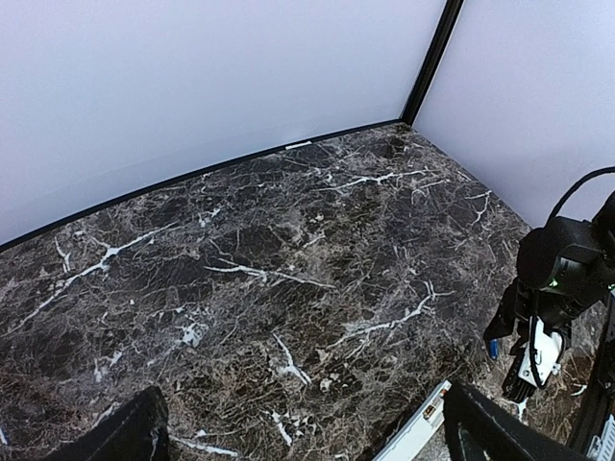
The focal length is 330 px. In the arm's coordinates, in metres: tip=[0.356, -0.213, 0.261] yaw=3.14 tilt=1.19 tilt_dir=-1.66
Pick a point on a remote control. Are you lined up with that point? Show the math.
Remote control: pixel (408, 441)
Going straight down, the gripper lands at: (253, 459)
Error right in the image: about 0.157 m
Error up in the image: about 0.012 m
Image right, in the arm's axes = (cos(yaw), sin(yaw)) = (cos(3.14), sin(3.14)) = (-1.000, 0.002)
Image up, in the arm's axes = (-sin(yaw), cos(yaw)) = (-0.002, -1.000)
Move = error right * image right + error up * image up = 0.157 * (-1.000, 0.002) + 0.012 * (-0.002, -1.000) = (-0.157, -0.012) m
Goal = tip + move = (0.356, -0.213) + (-0.157, -0.012) = (0.199, -0.225) m
Distance to move = sqrt((-0.157)^2 + (-0.012)^2) = 0.157 m
Lined up (within 0.02 m)? 0.157 >= 0.02, so no
